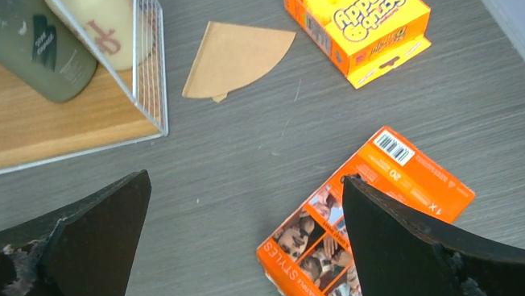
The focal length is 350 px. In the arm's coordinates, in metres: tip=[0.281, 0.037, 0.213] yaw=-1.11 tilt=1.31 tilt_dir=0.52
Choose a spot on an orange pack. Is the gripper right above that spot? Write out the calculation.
Orange pack: at (304, 252)
Going straight down, the gripper lands at: (286, 245)
Offset right in the picture ~ 0.016 m
Offset up in the picture ~ -0.006 m
Picture right, in the arm's axes = (cos(yaw), sin(yaw)) = (cos(-1.11), sin(-1.11)) = (0.445, -0.896)
Picture up, in the arm's axes = (-sin(yaw), cos(yaw)) = (0.896, 0.445)
Move = offset right * picture right + offset up * picture up = 0.016 * (0.445, -0.896) + (-0.006) * (0.896, 0.445) = (0.002, -0.017) m
Goal = tip + move = (0.281, 0.037) + (0.002, -0.017) = (0.283, 0.020) m
Distance to move = sqrt(0.002**2 + (-0.017)**2) = 0.017 m
Lined up (within 0.02 m)? 0.017 < 0.02, so yes
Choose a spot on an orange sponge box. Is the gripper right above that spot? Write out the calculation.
Orange sponge box: at (361, 14)
Going straight down, the gripper lands at: (286, 245)
Offset right in the picture ~ 0.091 m
Offset up in the picture ~ 0.236 m
Picture right, in the arm's axes = (cos(yaw), sin(yaw)) = (cos(-1.11), sin(-1.11)) = (0.445, -0.896)
Picture up, in the arm's axes = (-sin(yaw), cos(yaw)) = (0.896, 0.445)
Move = offset right * picture right + offset up * picture up = 0.091 * (0.445, -0.896) + 0.236 * (0.896, 0.445) = (0.252, 0.023) m
Goal = tip + move = (0.281, 0.037) + (0.252, 0.023) = (0.533, 0.060) m
Distance to move = sqrt(0.252**2 + 0.023**2) = 0.253 m
Lined up (within 0.02 m)? 0.253 >= 0.02, so no
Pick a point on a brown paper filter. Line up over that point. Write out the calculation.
Brown paper filter: at (242, 50)
Going straight down, the gripper lands at: (286, 245)
Offset right in the picture ~ -0.048 m
Offset up in the picture ~ 0.239 m
Picture right, in the arm's axes = (cos(yaw), sin(yaw)) = (cos(-1.11), sin(-1.11)) = (0.445, -0.896)
Picture up, in the arm's axes = (-sin(yaw), cos(yaw)) = (0.896, 0.445)
Move = offset right * picture right + offset up * picture up = -0.048 * (0.445, -0.896) + 0.239 * (0.896, 0.445) = (0.193, 0.149) m
Goal = tip + move = (0.281, 0.037) + (0.193, 0.149) = (0.474, 0.186) m
Distance to move = sqrt(0.193**2 + 0.149**2) = 0.244 m
Lined up to begin with (within 0.02 m)? 0.244 >= 0.02, so no
